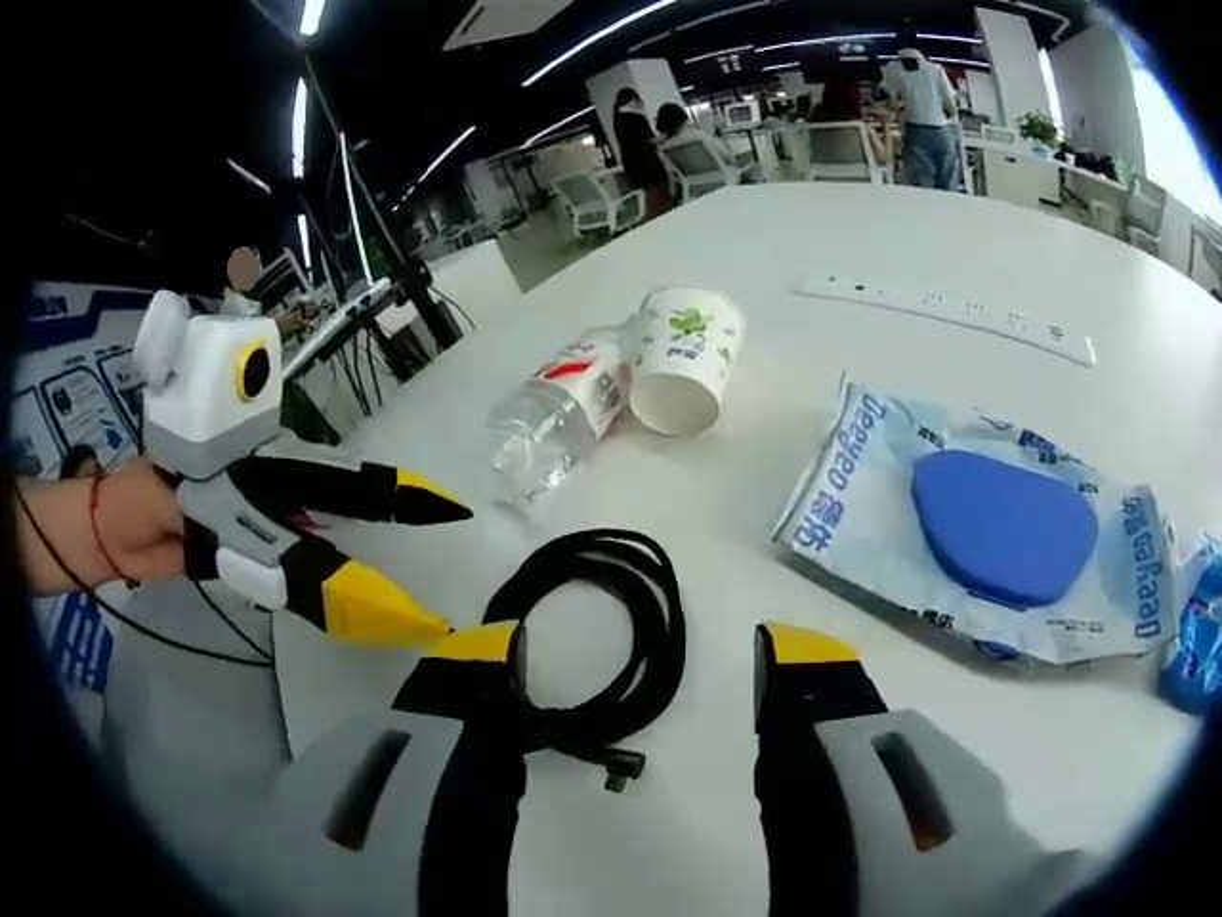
**Please, the length of the bottle at (548, 425)?
Options: 5 cm | 10 cm | 23 cm | 50 cm**
10 cm

**Any idea how wide the bottle at (548, 425) is?
Options: 11 cm | 6 cm**
6 cm

**Does the paper cup stretch wider than 13 cm?
Options: No | Yes**
No

**Say the depth of the paper cup.
Options: 36 cm | 9 cm | 23 cm | 14 cm**
23 cm

